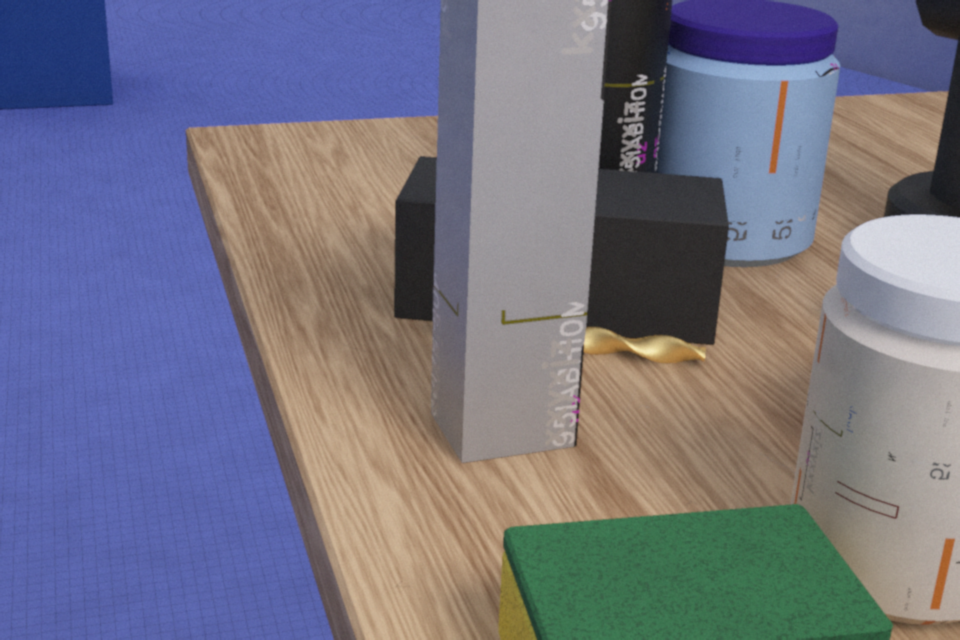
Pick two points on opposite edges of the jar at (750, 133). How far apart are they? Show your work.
True size ≈ 7.7 cm
Edge pixels: (661, 125), (828, 141)
Size in the image = √((828 - 661)² + (141 - 125)²) = 168 px
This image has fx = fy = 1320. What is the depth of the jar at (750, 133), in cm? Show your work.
Distance from the camera = focal length × true size / size in the image = 1320 × 7.7 / 168 = 60.5 cm
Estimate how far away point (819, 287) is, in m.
0.599
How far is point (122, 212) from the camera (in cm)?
260.0
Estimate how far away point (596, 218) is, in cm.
52.1
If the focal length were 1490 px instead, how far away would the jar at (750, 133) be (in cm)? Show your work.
Distance from the camera = focal length × true size / size in the image = 1490 × 7.7 / 168 = 68.3 cm
